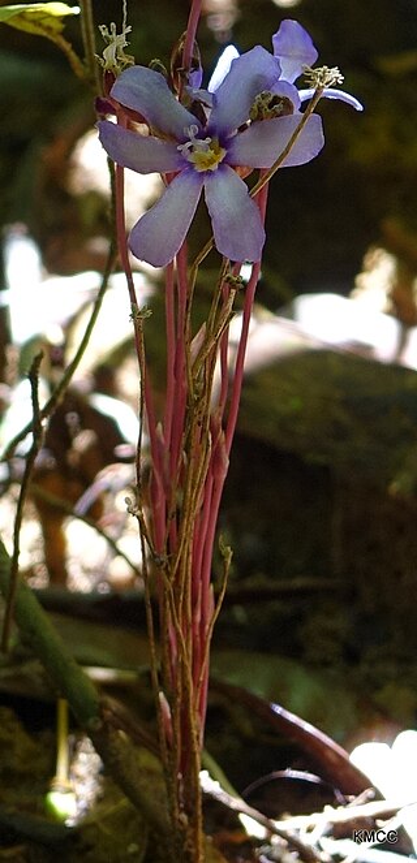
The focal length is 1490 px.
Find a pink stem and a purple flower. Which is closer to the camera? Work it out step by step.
Pink stem: pixel (244, 335), depth: about 20.3 cm
Purple flower: pixel (207, 152), depth: about 17.9 cm
Comparison: 17.9 < 20.3
Closer: purple flower
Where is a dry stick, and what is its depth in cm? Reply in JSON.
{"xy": [151, 431], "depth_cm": 20.6}
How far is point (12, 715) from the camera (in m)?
0.27
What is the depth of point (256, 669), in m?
0.29
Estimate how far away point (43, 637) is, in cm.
22.7
